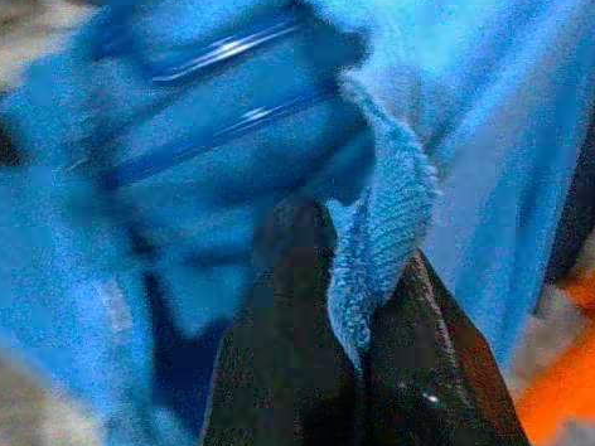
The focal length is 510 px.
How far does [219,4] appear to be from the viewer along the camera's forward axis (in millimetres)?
128

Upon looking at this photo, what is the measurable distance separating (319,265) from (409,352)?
1.6 centimetres

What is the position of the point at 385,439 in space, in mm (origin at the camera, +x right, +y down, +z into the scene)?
(10, 26, 62)

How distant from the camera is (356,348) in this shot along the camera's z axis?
63 millimetres

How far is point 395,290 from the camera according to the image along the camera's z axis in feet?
0.221

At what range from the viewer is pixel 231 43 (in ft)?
0.412

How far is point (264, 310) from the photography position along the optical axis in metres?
0.063

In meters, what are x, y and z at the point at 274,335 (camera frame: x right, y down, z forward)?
(-0.003, 0.013, 0.061)

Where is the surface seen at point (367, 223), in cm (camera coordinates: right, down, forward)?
(0.9, 0.0, 6.6)

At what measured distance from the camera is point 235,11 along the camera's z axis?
0.411 feet

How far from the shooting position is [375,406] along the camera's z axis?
62 mm

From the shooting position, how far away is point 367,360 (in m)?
0.063

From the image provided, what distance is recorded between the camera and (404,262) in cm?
6.6

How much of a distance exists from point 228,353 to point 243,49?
86 mm
